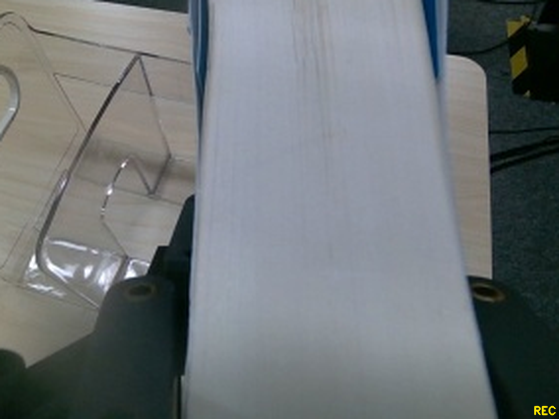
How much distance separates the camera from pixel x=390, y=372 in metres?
~0.064 metres
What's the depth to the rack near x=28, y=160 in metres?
~0.304 metres
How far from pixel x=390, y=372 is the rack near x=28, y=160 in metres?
~0.320 metres
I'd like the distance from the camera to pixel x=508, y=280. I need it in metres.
~1.091 metres
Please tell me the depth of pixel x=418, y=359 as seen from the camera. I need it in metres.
~0.065 metres
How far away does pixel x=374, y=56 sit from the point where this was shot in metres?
~0.087 metres
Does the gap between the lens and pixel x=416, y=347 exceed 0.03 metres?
Yes
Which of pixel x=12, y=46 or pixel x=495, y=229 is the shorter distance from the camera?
Pixel x=12, y=46
